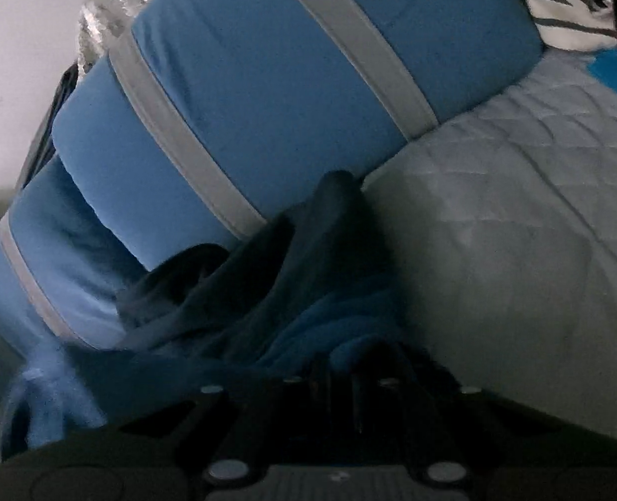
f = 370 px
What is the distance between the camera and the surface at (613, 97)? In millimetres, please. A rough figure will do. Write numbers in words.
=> Two hundred seventeen millimetres.
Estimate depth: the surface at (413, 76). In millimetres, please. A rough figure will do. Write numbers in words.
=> Three hundred twenty-one millimetres.
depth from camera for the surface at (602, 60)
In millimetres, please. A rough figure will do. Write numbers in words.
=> Two hundred thirty millimetres.
